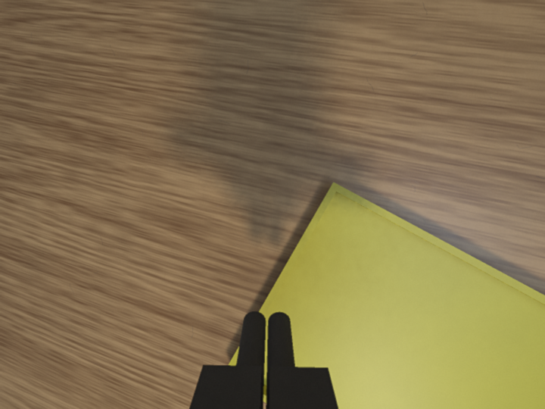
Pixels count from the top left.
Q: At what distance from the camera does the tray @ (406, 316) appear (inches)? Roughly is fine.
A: Approx. 7 in.
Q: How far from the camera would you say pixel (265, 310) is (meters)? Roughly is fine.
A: Approx. 0.18 m.
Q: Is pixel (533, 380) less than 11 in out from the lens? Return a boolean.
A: True
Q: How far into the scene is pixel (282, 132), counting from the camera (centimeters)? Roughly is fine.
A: Approx. 19 cm.
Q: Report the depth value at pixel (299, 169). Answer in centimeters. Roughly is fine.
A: Approx. 19 cm.
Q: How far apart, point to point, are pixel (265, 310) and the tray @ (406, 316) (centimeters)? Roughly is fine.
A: Approx. 9 cm.
